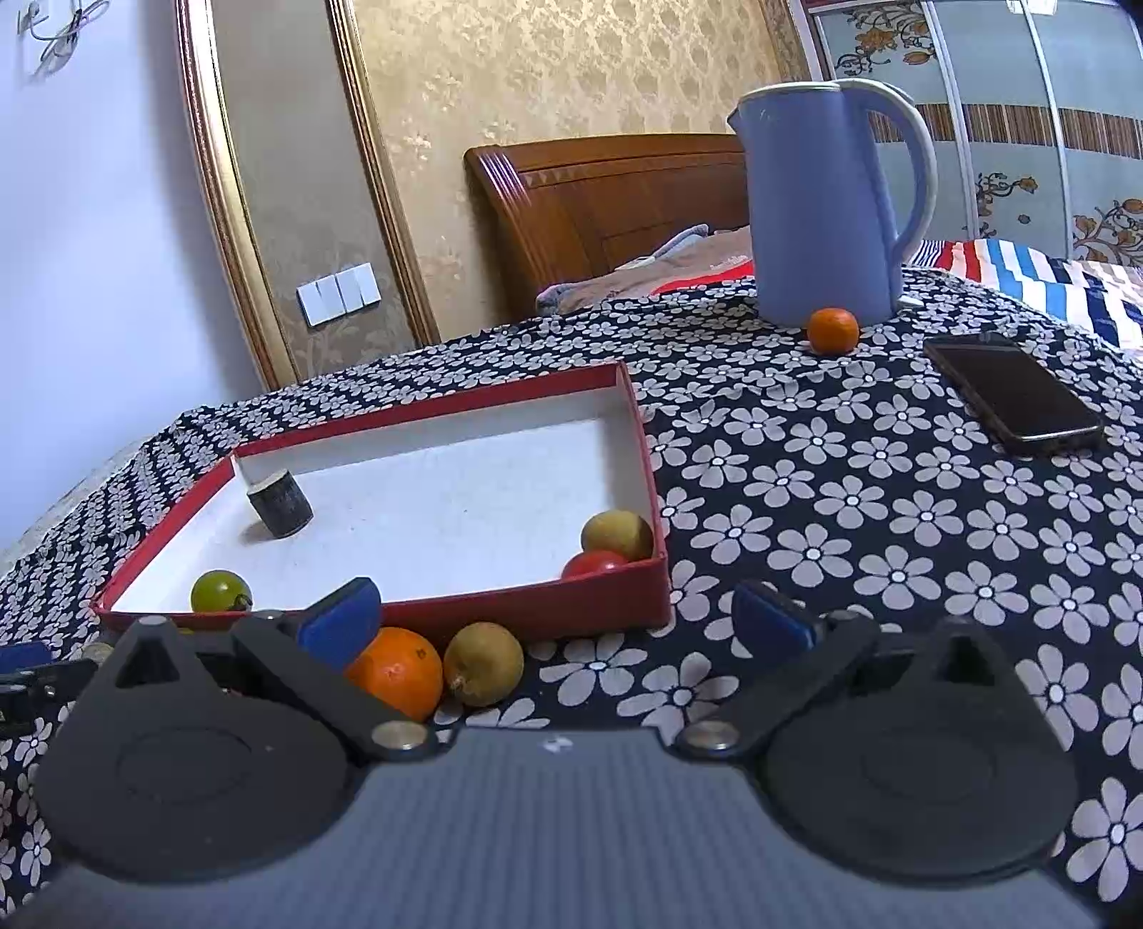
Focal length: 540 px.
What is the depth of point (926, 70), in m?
1.979
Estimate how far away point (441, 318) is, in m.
1.257
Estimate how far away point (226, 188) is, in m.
0.829
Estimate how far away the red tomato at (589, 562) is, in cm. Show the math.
Real size ≈ 2.2 cm
Edges: (564, 568), (622, 555)
Size in pixels = √((622 - 564)² + (568 - 555)²) = 59 px
Depth = focal length × real size / size in pixels = 540 × 2.2 / 59 = 20.1 cm
